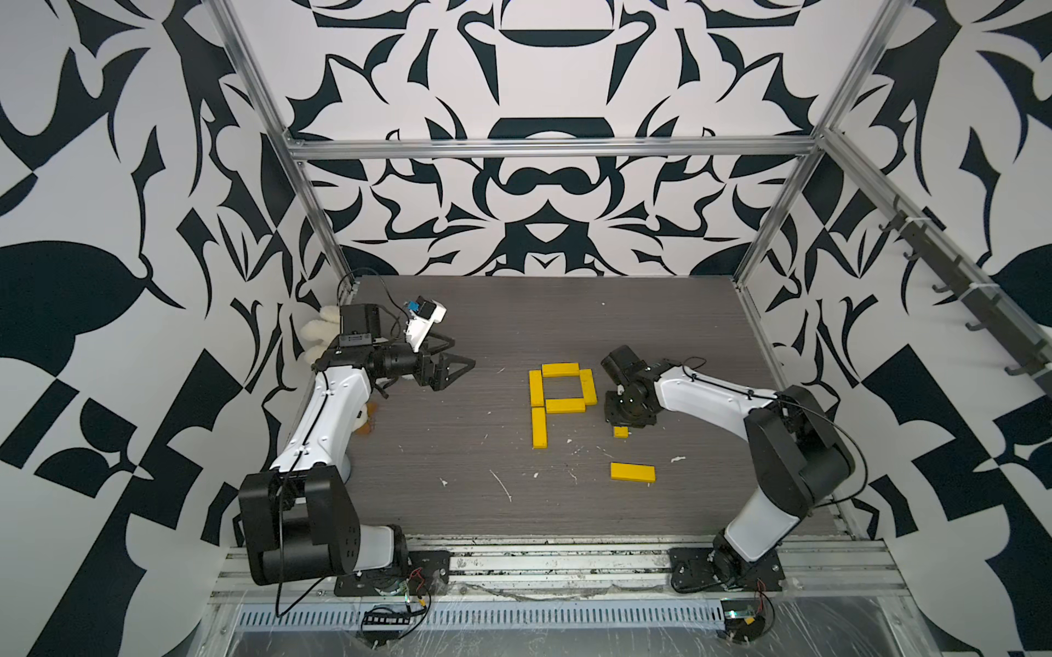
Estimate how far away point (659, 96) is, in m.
0.882
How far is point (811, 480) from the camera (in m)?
0.471
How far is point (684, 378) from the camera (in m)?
0.638
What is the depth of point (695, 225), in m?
1.148
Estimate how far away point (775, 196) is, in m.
1.067
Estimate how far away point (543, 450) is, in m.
0.906
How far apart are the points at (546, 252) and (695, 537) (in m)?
0.783
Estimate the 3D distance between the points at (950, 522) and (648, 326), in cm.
66.9
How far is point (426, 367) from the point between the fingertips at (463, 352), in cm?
10.1
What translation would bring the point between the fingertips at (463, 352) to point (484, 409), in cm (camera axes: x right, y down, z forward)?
2.3, 14.5, 16.5
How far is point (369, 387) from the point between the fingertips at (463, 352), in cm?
22.4
